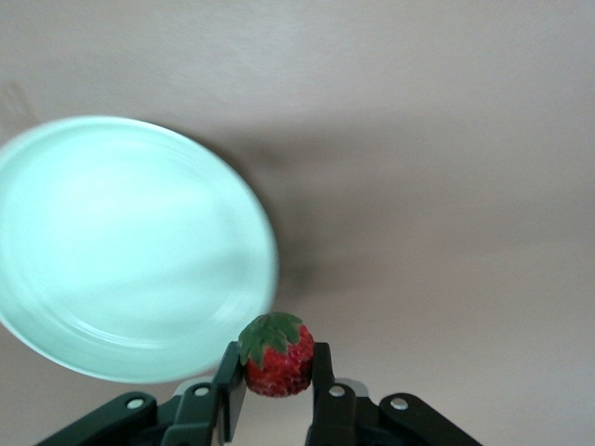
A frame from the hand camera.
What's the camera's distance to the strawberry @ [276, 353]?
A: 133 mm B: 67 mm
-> A: 133 mm
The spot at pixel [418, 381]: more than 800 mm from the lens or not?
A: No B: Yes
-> A: No
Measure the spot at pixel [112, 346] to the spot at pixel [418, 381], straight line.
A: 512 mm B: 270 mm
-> B: 270 mm
